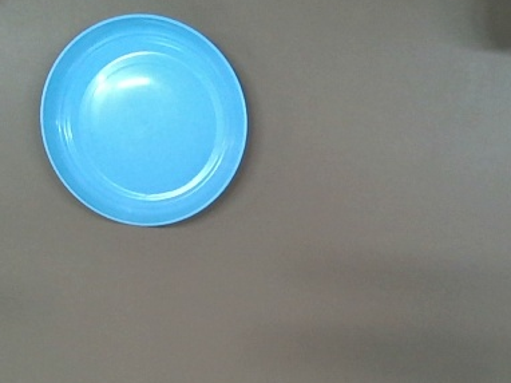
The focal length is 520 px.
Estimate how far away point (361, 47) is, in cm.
50.8
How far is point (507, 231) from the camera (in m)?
0.55
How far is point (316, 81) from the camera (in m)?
0.51
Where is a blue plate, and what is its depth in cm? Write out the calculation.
Pixel: (145, 113)
Edge pixels: (143, 15), (143, 225)
Apparent size = 225 - 15 = 210 px
Actual size ~ 19.9 cm
Distance from the camera = focal length * actual size / apparent size = 520 * 19.9 / 210 = 49.3 cm
